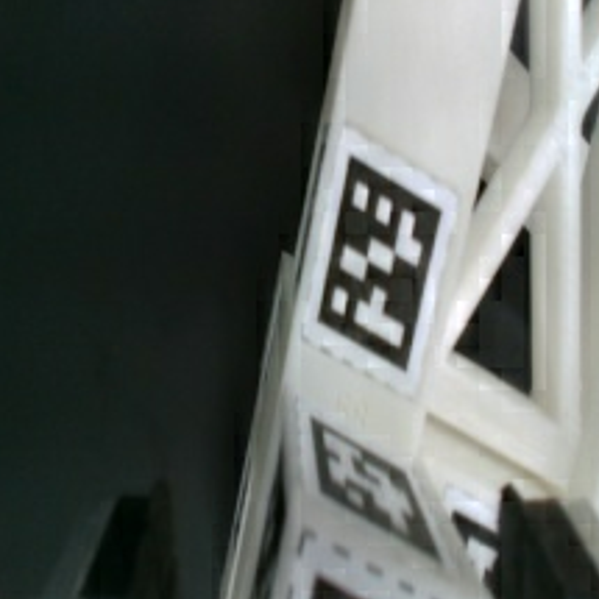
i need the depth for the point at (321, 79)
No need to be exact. 176 mm.
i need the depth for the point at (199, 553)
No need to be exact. 198 mm.
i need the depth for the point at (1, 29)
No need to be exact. 170 mm.
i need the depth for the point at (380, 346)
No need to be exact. 93 mm.
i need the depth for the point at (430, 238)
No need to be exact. 92 mm.
